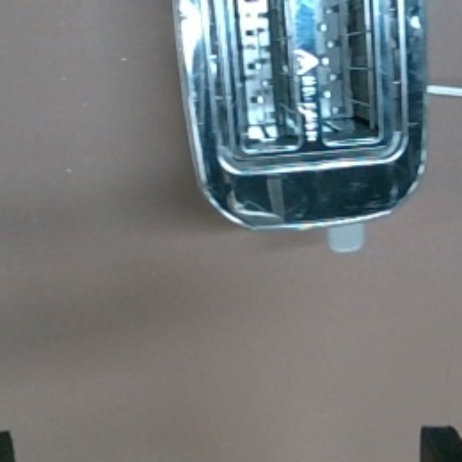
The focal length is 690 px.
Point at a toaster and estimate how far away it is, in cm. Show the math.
Pixel: (299, 20)
Edges: (176, 34), (424, 19)
Size in pixels = √((424 - 176)² + (34 - 19)²) = 248 px
True size ≈ 15.5 cm
Distance = focal length × true size / size in pixels = 690 × 15.5 / 248 = 43.1 cm
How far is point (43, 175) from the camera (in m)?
0.61
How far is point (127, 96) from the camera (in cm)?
60.5
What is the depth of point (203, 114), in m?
0.43
